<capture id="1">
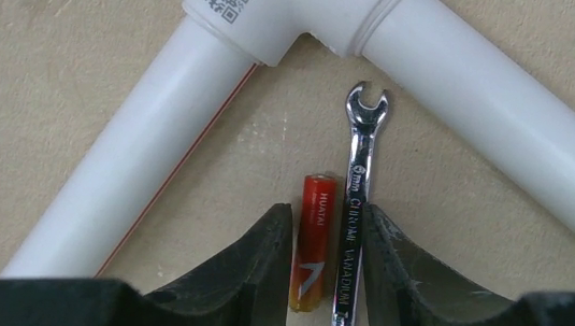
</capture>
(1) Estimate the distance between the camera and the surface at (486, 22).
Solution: 13.9 cm.
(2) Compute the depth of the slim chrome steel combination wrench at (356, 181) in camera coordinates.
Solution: 15.0 cm.
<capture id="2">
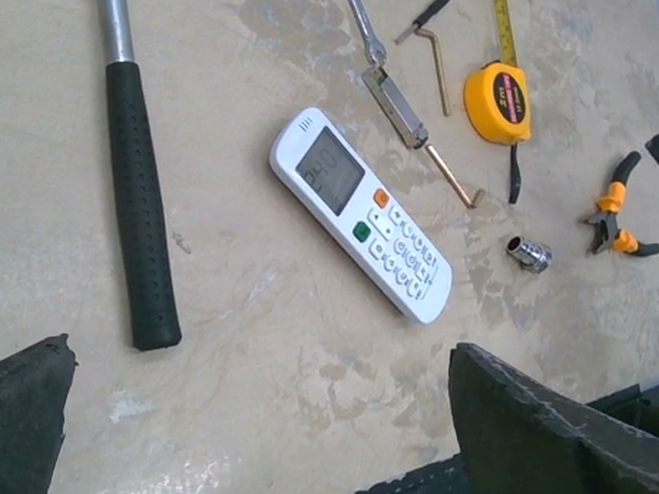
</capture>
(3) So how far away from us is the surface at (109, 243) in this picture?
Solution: 26.5 cm.
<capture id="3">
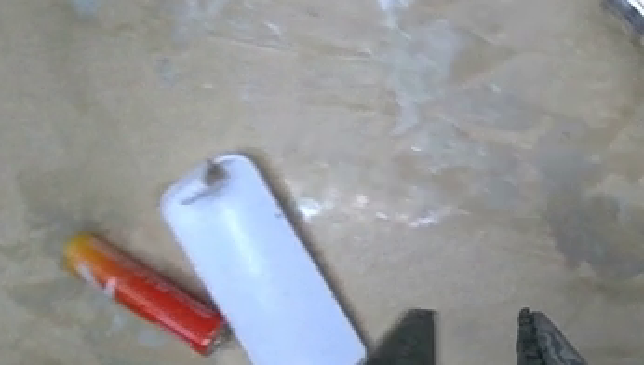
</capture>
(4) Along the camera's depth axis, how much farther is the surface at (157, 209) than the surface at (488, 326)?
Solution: 2.7 cm.
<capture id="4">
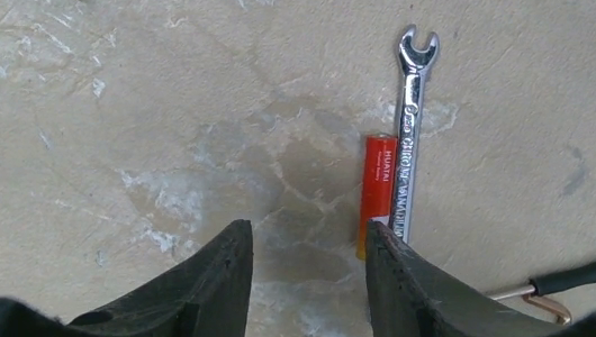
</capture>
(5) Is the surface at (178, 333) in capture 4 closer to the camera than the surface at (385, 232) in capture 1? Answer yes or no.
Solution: Yes.
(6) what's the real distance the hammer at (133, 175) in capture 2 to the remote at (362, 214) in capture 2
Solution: 13.1 cm.
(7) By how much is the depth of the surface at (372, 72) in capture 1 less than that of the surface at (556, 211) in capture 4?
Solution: 2.9 cm.
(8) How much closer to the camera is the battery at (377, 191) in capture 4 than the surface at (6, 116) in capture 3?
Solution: 4.9 cm.
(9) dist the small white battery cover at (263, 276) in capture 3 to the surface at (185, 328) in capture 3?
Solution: 2.2 cm.
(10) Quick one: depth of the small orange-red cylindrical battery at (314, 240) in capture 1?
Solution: 14.8 cm.
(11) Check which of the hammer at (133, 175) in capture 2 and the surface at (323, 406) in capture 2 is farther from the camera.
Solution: The surface at (323, 406) in capture 2.
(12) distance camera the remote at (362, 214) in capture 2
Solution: 34.3 cm.
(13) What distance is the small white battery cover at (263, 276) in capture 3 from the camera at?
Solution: 19.7 cm.
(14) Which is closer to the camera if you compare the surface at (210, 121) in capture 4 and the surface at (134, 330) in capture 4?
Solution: The surface at (134, 330) in capture 4.
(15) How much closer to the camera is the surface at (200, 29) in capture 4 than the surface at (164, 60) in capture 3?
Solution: 3.9 cm.
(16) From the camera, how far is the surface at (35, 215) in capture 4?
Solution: 16.9 cm.
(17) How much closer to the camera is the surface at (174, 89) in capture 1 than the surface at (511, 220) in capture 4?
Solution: 4.4 cm.
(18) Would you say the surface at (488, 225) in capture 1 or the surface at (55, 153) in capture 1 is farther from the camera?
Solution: The surface at (55, 153) in capture 1.
